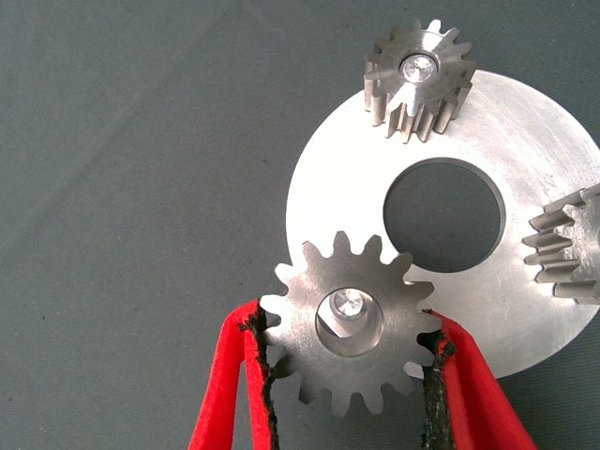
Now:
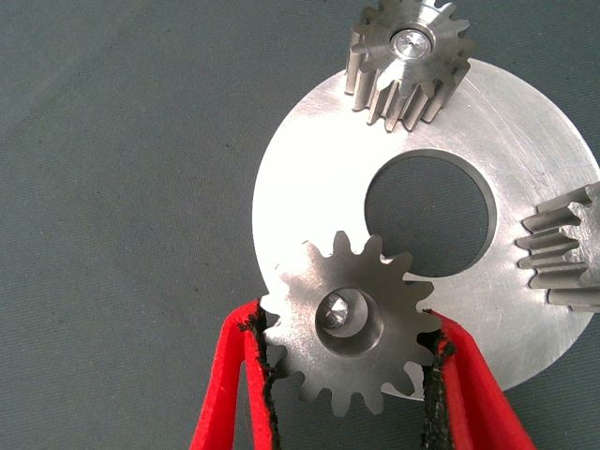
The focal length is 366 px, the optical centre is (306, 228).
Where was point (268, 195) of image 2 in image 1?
[299, 203]
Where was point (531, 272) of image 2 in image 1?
[538, 267]
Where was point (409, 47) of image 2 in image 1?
[416, 71]
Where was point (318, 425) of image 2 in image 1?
hidden
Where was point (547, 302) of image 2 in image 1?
[554, 295]
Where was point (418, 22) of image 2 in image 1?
[424, 48]
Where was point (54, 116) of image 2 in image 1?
[126, 142]
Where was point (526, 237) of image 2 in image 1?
[532, 236]
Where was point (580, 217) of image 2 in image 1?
[574, 218]
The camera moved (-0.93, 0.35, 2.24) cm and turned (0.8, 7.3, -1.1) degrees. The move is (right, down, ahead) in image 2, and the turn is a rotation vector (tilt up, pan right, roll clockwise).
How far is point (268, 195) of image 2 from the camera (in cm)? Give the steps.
Match in image 1: (299, 203)
Lens distortion: small
Without the rotation = (299, 203) rotated by (-0.8, -7.3, 1.1) degrees = (252, 207)
Disparity in x = 252 − 268 = -16 px
Pixels from centre = 252 − 306 = -54 px
Depth = (focal length × move right − pixels from centre × move ahead) / disparity = (366 × (-0.93) − (-54) × 2.24) / (-16) = (-340.38 − (-120.96)) / (-16) = -219.42 / (-16) = 13.7 cm
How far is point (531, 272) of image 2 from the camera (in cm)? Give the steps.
Match in image 1: (538, 267)
Lens distortion: small
Without the rotation = (538, 267) rotated by (-0.8, -7.3, 1.1) degrees = (477, 273)
Disparity in x = 477 − 531 = -54 px
Pixels from centre = 477 − 306 = 171 px
Depth = (focal length × move right − pixels from centre × move ahead) / disparity = (366 × (-0.93) − 171 × 2.24) / (-54) = (-340.38 − 383.04) / (-54) = -723.42 / (-54) = 13.4 cm
